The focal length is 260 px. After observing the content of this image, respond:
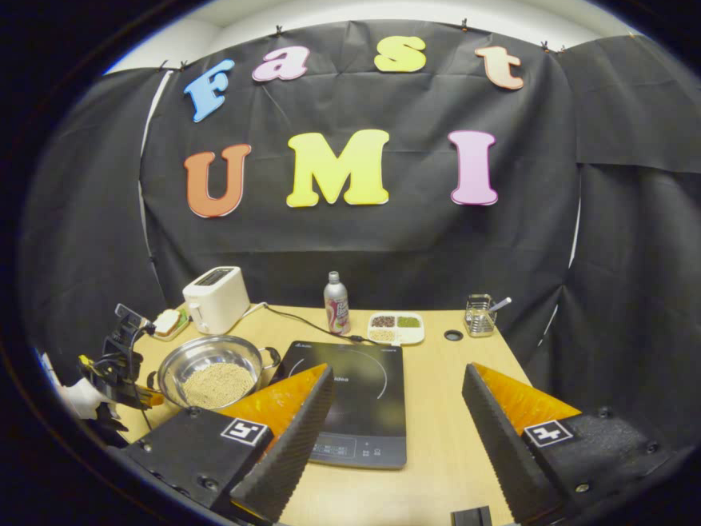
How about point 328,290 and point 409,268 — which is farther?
point 409,268

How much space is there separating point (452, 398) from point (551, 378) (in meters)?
0.792

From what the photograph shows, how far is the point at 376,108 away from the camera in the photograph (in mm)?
749

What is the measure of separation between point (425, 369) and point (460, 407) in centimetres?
14.0

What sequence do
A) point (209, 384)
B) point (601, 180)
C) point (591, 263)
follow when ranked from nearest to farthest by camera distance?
1. point (209, 384)
2. point (601, 180)
3. point (591, 263)

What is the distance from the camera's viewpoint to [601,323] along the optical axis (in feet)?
1.749

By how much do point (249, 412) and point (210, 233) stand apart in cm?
98.8

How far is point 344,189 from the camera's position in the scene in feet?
2.752

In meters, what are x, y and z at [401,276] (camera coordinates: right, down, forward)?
(0.176, 0.052, 0.876)

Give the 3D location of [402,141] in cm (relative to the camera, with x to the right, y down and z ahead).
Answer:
(15.5, -46.2, 76.3)

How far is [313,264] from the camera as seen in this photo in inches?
35.76

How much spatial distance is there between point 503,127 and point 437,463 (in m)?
1.058

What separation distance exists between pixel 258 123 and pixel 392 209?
64.3 centimetres

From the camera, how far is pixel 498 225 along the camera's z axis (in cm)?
76.4

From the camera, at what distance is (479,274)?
827 millimetres

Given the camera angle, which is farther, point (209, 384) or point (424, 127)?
point (424, 127)

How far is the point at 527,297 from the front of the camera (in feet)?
2.655

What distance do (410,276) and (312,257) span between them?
0.351 meters

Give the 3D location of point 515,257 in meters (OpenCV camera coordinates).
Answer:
(0.582, -0.029, 0.778)

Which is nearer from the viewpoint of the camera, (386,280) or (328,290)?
(328,290)

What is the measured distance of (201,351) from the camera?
1.704 ft

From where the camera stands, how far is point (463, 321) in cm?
68.6

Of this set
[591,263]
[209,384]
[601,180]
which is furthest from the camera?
[591,263]
